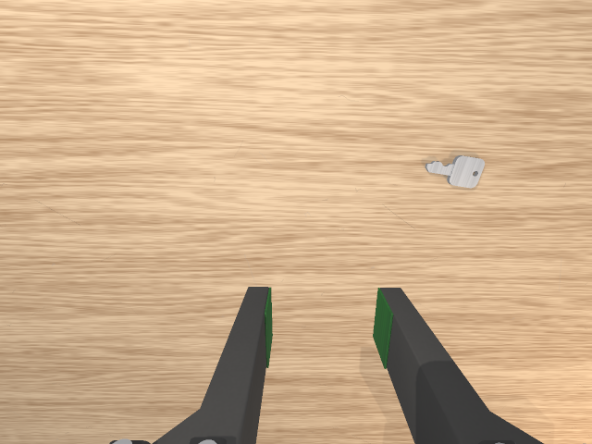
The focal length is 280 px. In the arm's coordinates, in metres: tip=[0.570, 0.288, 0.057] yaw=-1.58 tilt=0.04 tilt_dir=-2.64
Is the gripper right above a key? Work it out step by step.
Key: at (459, 170)
Spot straight below the gripper: (307, 213)
Offset right in the image: about 0.112 m
Offset up in the image: about 0.034 m
Image right, in the arm's axes = (cos(yaw), sin(yaw)) = (cos(-1.58), sin(-1.58)) = (-0.009, -1.000)
Image up, in the arm's axes = (-sin(yaw), cos(yaw)) = (1.000, -0.009)
Move = offset right * image right + offset up * image up = 0.112 * (-0.009, -1.000) + 0.034 * (1.000, -0.009) = (0.033, -0.112) m
New position = tip + move = (0.570, 0.288) + (0.033, -0.112) = (0.603, 0.176) m
Length of the move = sqrt(0.033^2 + (-0.112)^2) = 0.117 m
Lined up (within 0.02 m)? 0.117 >= 0.02, so no
